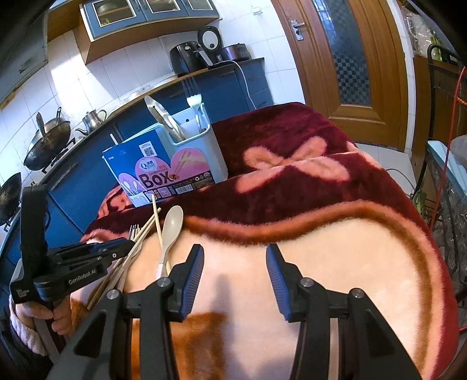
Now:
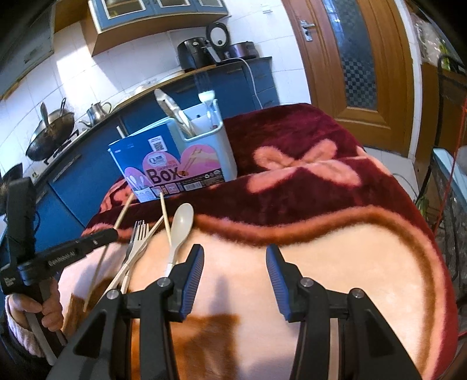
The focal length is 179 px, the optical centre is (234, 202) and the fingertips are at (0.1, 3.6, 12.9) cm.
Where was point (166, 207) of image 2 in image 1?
[158, 210]
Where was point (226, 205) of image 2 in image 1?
[216, 206]
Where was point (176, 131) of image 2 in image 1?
[164, 137]
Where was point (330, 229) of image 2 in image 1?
[318, 225]
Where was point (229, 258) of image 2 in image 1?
[219, 258]
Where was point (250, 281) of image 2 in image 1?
[240, 280]
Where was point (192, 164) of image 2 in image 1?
[181, 167]
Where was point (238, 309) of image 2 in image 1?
[229, 308]
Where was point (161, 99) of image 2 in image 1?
[151, 106]
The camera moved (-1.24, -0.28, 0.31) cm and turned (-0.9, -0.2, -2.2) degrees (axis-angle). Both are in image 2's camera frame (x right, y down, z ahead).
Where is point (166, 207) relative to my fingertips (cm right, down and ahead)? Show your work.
In image 1: (158, 210)
Lens distortion: small
Without the rotation = (158, 210) rotated by (0.9, 0.2, 2.2) degrees = (159, 204)
Disparity in x = 159 - 166 = -7 px, too small to triangulate
Depth by eye ≈ 25.1 cm
Right of the camera ≈ -10.0 cm
Down from the camera ≈ 0.7 cm
From the fingertips = (right, down, depth) - fingertips = (-10.0, 0.7, 25.1) - (0.1, 3.6, 12.9) = (-10.1, -2.9, 12.2) cm
Between the fingers? no
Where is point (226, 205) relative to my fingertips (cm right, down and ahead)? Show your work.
In image 1: (216, 206)
Lens distortion: small
Without the rotation = (216, 206) rotated by (0.9, 0.2, 2.2) degrees = (217, 203)
Disparity in x = 217 - 226 = -9 px, too small to triangulate
Depth by eye ≈ 21.1 cm
Right of the camera = (x - centre x) × depth / focal length = (226 - 234) × 21.1 / 179 = -0.9 cm
Down from the camera = (y - centre y) × depth / focal length = (205 - 202) × 21.1 / 179 = 0.4 cm
From the fingertips = (right, down, depth) - fingertips = (-0.9, 0.4, 21.1) - (0.1, 3.6, 12.9) = (-1.0, -3.2, 8.2) cm
Between the fingers? no
